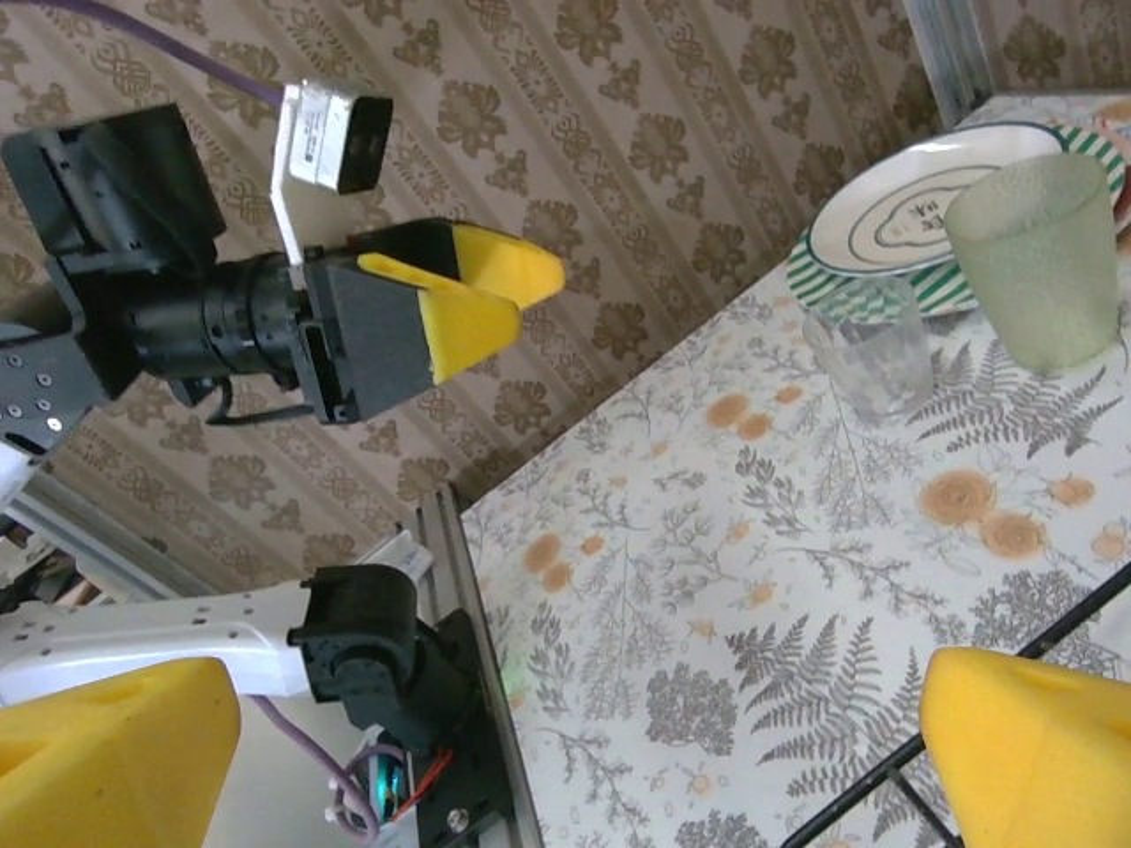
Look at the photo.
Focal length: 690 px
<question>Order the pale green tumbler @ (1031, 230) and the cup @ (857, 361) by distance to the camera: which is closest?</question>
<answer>the pale green tumbler</answer>
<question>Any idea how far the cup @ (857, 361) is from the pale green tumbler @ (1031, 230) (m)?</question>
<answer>0.122m</answer>
